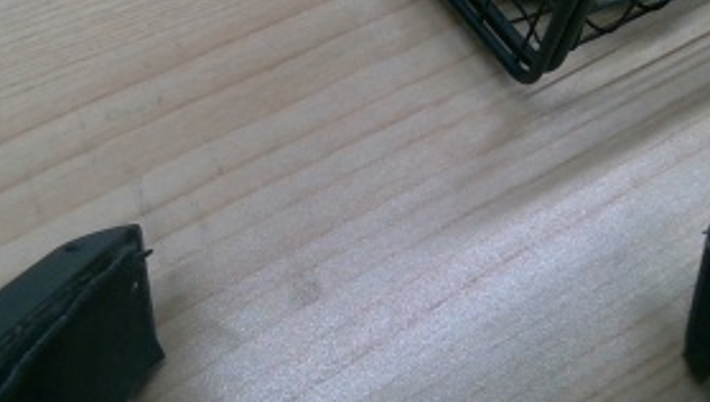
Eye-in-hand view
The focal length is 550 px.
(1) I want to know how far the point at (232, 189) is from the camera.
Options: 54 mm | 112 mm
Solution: 112 mm
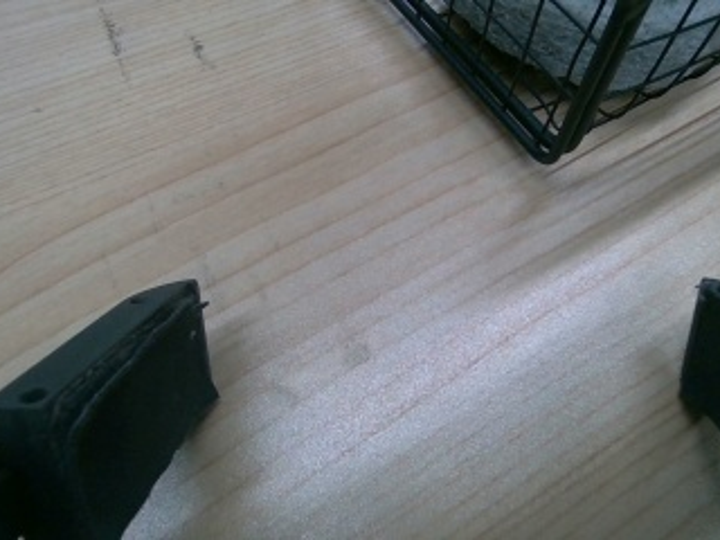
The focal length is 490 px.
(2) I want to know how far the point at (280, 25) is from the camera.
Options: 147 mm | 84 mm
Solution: 147 mm
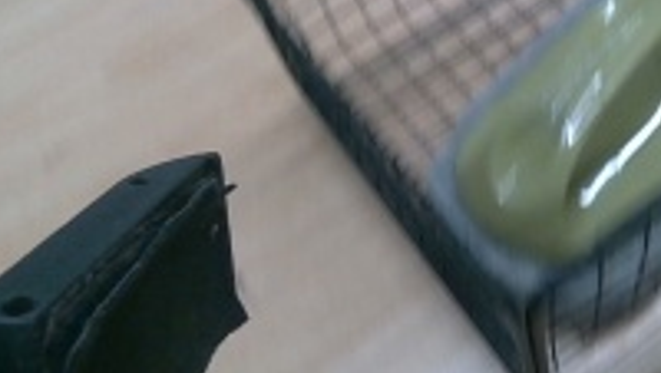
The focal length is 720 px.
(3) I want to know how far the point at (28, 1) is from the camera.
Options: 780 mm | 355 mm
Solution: 355 mm
